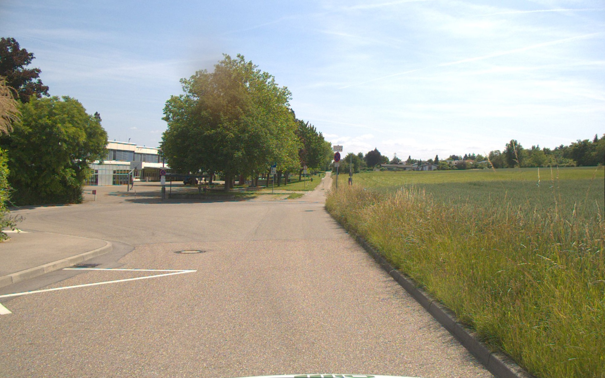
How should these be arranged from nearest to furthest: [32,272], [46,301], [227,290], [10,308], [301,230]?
[10,308]
[46,301]
[227,290]
[32,272]
[301,230]

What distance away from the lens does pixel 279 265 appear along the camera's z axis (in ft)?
32.8

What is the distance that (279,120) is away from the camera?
2520 inches

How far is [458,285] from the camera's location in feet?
19.7

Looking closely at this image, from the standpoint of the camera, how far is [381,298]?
7.13 m

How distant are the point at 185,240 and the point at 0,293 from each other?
8347 mm

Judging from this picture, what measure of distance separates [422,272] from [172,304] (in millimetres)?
3616

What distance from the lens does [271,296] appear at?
23.6 feet

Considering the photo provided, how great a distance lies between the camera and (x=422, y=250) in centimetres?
817

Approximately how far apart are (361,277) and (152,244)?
25.9 ft

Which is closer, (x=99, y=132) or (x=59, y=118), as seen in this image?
(x=59, y=118)

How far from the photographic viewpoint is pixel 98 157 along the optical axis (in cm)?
4672

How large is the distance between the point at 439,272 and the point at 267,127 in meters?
47.1

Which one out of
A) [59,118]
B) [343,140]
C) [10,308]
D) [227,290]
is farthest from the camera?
[59,118]

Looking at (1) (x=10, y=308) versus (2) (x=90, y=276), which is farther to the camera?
(2) (x=90, y=276)

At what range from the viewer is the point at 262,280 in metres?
8.38

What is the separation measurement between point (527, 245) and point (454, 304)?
1.22 m

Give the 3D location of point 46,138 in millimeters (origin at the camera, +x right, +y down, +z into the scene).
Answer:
(-21038, -3615, 41004)

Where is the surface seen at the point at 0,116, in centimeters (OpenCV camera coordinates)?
(-755, -163, 1252)

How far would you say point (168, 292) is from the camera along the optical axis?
7334 mm

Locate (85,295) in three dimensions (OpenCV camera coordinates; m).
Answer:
(-3.06, 1.44, 7.01)

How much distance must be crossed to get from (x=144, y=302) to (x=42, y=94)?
49239mm

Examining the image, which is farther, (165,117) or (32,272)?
(165,117)
